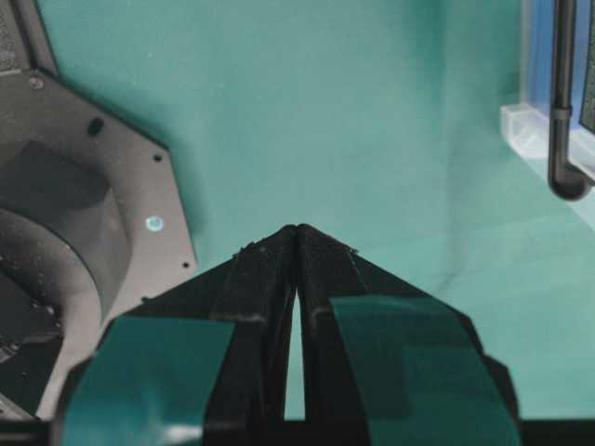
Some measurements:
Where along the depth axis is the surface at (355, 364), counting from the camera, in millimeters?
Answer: 87 mm
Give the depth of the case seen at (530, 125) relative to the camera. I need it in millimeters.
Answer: 353 mm
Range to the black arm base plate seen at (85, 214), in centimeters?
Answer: 37.3 cm
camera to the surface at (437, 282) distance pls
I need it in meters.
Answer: 0.448 m
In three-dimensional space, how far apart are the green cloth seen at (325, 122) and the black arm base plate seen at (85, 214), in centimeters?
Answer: 16.4 cm
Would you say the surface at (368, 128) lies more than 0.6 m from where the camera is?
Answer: no
